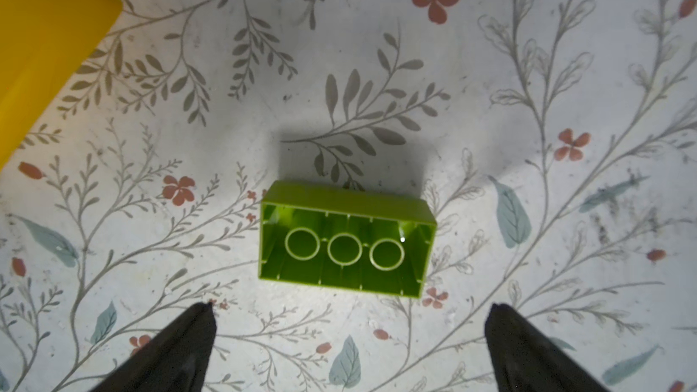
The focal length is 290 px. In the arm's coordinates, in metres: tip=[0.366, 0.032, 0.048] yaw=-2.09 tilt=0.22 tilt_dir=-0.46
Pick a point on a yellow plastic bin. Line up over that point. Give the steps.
Yellow plastic bin: pixel (39, 9)
Where the gripper would land: (356, 284)
Gap right in the image: about -0.082 m
Gap up in the image: about 0.088 m
Image right, in the arm's axes = (cos(yaw), sin(yaw)) = (cos(-2.09), sin(-2.09)) = (-0.496, -0.868)
Image up, in the arm's axes = (-sin(yaw), cos(yaw)) = (0.868, -0.496)
Move = gap right * image right + gap up * image up = -0.082 * (-0.496, -0.868) + 0.088 * (0.868, -0.496) = (0.117, 0.028) m
Target = tip + move = (0.366, 0.032) + (0.117, 0.028) = (0.483, 0.060) m
Distance to move = sqrt(0.117^2 + 0.028^2) = 0.120 m
Lined up before the move (within 0.02 m)? 0.120 >= 0.02, so no
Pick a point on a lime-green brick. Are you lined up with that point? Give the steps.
Lime-green brick: pixel (336, 237)
Where the gripper would land: (356, 284)
Gap right in the image: about -0.007 m
Gap up in the image: about 0.017 m
Image right, in the arm's axes = (cos(yaw), sin(yaw)) = (cos(-2.09), sin(-2.09)) = (-0.496, -0.868)
Image up, in the arm's axes = (-sin(yaw), cos(yaw)) = (0.868, -0.496)
Move = gap right * image right + gap up * image up = -0.007 * (-0.496, -0.868) + 0.017 * (0.868, -0.496) = (0.018, -0.002) m
Target = tip + move = (0.366, 0.032) + (0.018, -0.002) = (0.384, 0.030) m
Distance to move = sqrt(0.018^2 + (-0.002)^2) = 0.018 m
Lined up (within 0.02 m)? 0.018 < 0.02, so yes
